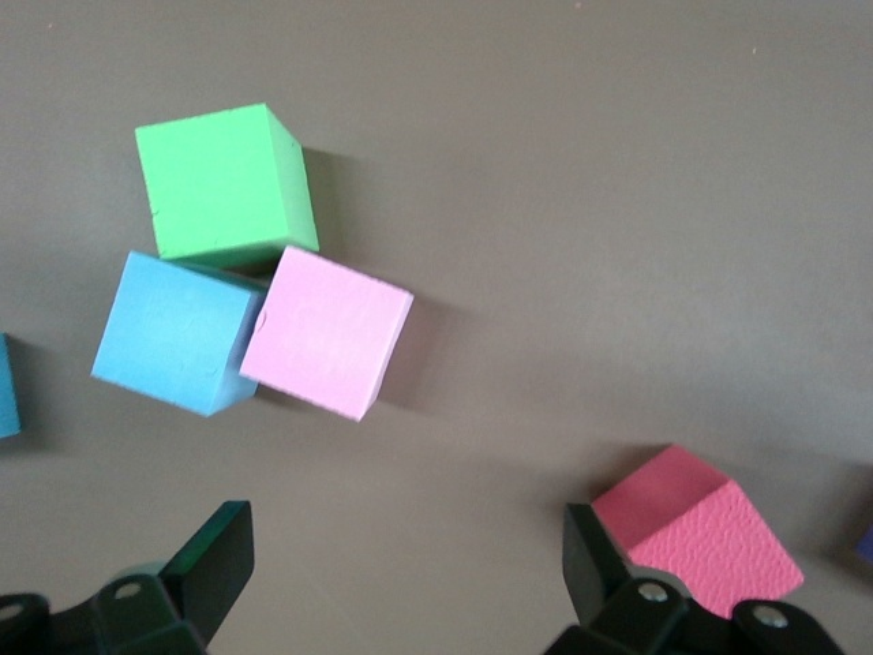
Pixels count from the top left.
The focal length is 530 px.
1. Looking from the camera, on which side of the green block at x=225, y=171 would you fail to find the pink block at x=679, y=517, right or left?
Left.
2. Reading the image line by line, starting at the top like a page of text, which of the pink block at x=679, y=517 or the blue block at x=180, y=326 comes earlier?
The blue block.
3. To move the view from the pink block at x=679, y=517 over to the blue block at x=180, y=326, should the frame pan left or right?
Left.
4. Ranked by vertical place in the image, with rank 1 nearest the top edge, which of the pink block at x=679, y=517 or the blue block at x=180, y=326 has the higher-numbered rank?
The pink block.
